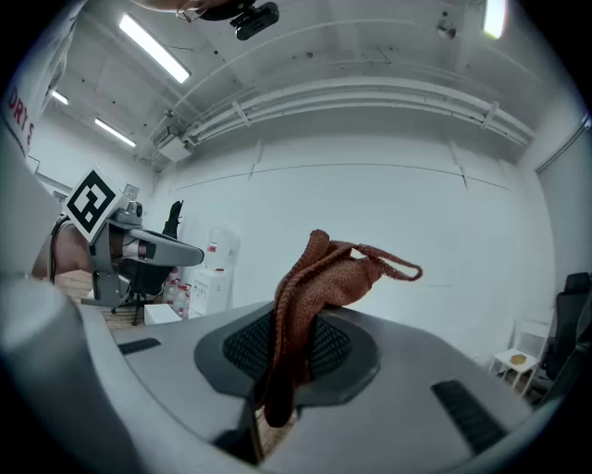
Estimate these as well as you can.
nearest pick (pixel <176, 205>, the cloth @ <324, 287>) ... The cloth @ <324, 287>.
